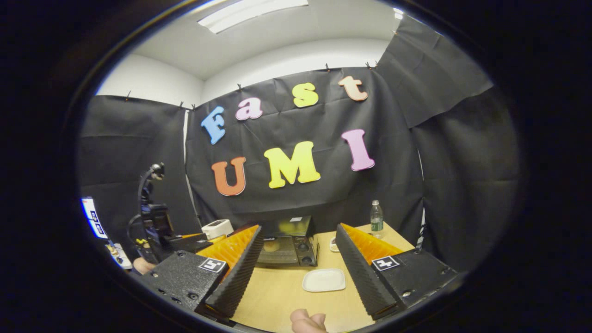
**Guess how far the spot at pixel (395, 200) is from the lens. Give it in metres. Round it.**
0.85

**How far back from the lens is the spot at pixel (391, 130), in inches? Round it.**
36

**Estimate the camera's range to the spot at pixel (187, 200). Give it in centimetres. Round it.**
97

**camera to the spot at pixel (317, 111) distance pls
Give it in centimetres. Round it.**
102

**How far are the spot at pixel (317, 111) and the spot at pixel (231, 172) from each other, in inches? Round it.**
32

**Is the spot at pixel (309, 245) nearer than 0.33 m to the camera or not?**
Nope

